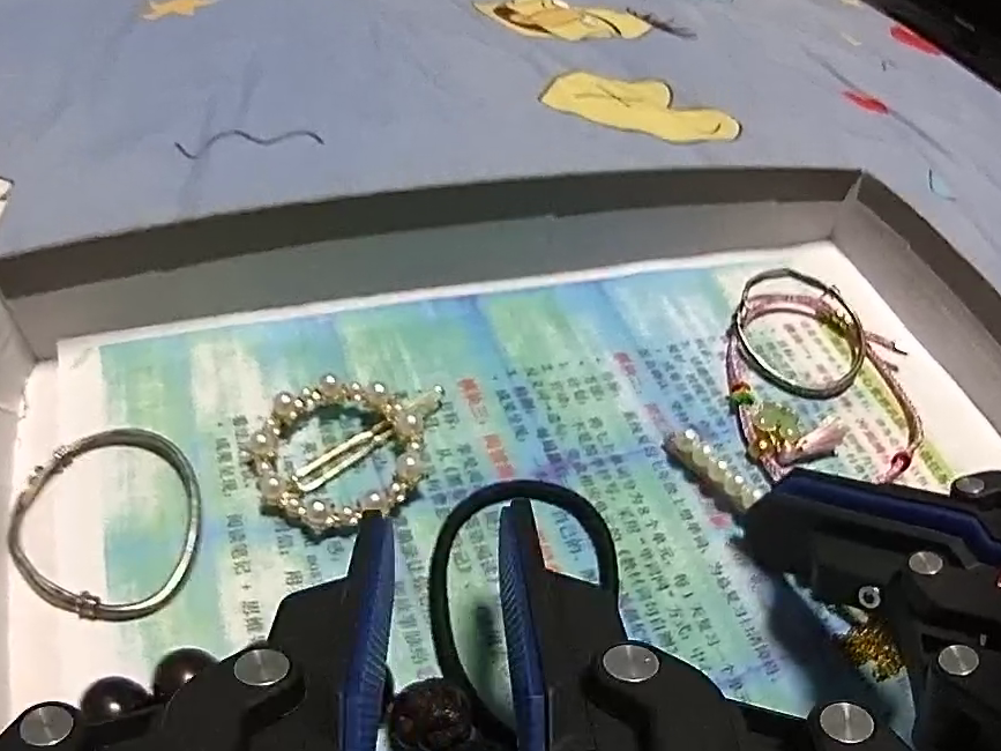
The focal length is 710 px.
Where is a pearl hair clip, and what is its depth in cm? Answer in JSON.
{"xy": [402, 418], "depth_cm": 17.1}
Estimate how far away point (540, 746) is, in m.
0.069
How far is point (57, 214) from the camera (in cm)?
21.2
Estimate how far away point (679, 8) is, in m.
0.499
